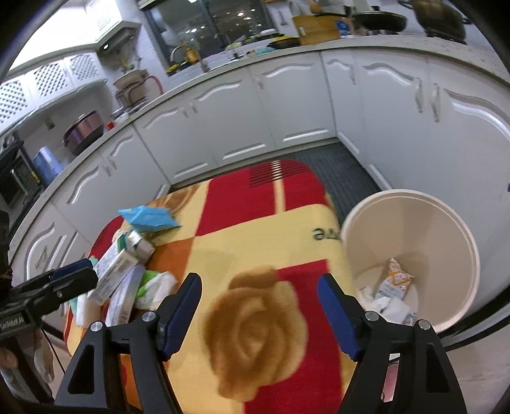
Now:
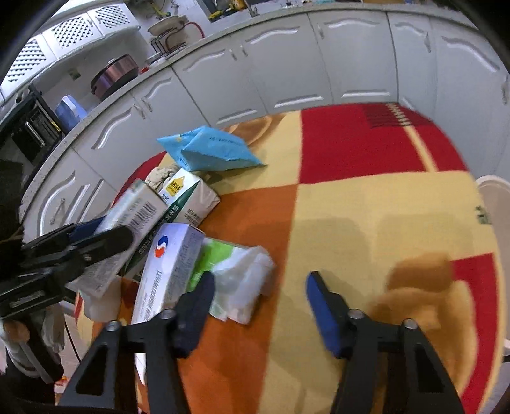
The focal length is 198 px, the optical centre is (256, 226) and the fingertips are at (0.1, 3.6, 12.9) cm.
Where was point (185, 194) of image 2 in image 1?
[133, 248]
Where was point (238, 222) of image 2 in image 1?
[163, 261]
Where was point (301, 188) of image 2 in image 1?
[195, 239]
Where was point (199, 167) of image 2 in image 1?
[142, 231]
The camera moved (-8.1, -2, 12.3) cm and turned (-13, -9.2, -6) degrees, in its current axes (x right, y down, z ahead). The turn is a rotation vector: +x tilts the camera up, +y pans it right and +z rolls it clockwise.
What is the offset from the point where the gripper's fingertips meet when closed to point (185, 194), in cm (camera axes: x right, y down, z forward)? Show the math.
Same point in image 1: (133, 248)
Lens distortion: too large to triangulate
Depth by eye ≈ 16.6 cm
Right of the camera ≈ -6.3 cm
Down from the camera ≈ -2.8 cm
Offset = (right, down, depth) - fingertips = (-6.3, -2.8, 16.6) - (0.1, 3.6, 12.9) = (-6.4, -6.4, 3.7) cm
Between the fingers? no
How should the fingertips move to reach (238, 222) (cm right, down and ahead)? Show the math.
Same point in image 1: (163, 261)
Lens distortion: too large to triangulate
Depth by eye ≈ 17.3 cm
Right of the camera = (x - centre x) * depth / focal length = (238 - 256) * 17.3 / 198 = -1.6 cm
Down from the camera = (y - centre y) * depth / focal length = (222 - 226) * 17.3 / 198 = -0.3 cm
Offset = (right, down, depth) - fingertips = (-1.6, -0.3, 17.3) - (0.1, 3.6, 12.9) = (-1.7, -3.9, 4.4) cm
Between the fingers? no
